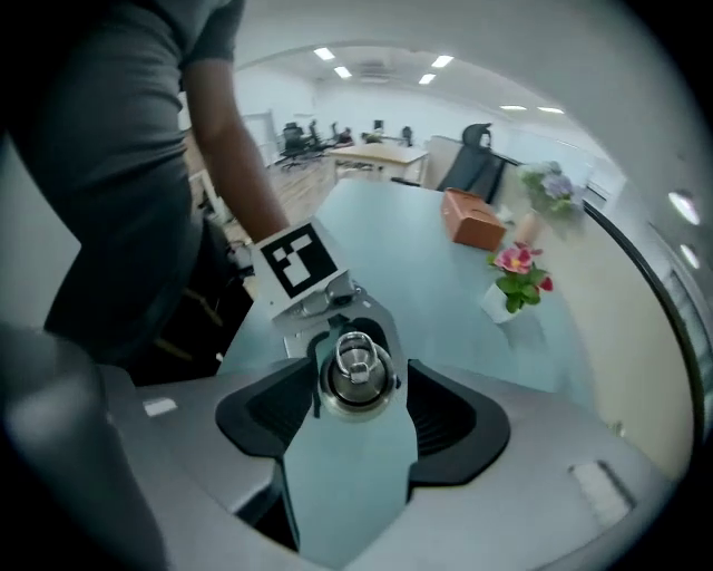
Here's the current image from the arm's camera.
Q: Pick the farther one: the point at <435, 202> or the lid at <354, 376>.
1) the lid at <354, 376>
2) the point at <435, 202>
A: 2
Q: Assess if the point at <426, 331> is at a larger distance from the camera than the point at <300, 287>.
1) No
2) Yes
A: 2
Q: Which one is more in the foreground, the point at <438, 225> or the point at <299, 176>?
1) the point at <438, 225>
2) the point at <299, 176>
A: 1
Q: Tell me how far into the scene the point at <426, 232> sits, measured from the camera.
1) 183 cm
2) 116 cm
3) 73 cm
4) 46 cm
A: 4
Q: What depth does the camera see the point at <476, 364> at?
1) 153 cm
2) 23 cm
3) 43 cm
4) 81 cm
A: 2
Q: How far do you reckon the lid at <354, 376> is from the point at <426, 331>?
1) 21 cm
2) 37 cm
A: 1
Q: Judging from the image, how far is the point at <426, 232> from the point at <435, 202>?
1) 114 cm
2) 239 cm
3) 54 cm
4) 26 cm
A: 4
